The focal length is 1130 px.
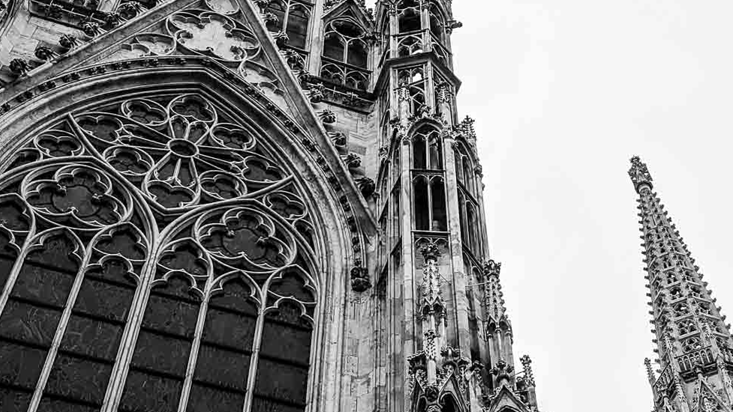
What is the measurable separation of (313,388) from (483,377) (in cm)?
219

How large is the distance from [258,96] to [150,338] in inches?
202

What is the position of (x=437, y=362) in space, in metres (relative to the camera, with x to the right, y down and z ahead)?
(0.70, 1.54, 11.01)

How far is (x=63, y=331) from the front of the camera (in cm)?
1226

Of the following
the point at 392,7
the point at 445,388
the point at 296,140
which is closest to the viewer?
the point at 445,388

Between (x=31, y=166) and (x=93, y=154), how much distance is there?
0.84m

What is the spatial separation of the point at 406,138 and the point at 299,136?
167cm

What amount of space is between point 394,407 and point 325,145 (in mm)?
5176

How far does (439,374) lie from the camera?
10841mm

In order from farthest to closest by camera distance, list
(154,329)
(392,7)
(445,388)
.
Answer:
(392,7) → (154,329) → (445,388)

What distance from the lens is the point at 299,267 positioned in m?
14.3

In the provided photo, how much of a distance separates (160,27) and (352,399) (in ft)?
25.0

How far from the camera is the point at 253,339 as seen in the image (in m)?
13.1

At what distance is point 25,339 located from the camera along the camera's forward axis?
12.0 meters

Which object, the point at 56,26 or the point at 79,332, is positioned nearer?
the point at 79,332

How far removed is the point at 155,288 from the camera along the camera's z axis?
43.4 feet

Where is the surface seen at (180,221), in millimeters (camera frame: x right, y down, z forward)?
(-2312, 191, 14189)

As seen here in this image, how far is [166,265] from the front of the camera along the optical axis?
13.6 meters

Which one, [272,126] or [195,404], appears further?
[272,126]

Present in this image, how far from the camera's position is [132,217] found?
14044 mm

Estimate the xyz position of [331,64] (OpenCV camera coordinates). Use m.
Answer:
(-0.57, -2.35, 18.71)

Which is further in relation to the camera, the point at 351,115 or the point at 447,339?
the point at 351,115

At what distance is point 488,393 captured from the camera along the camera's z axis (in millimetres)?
11076
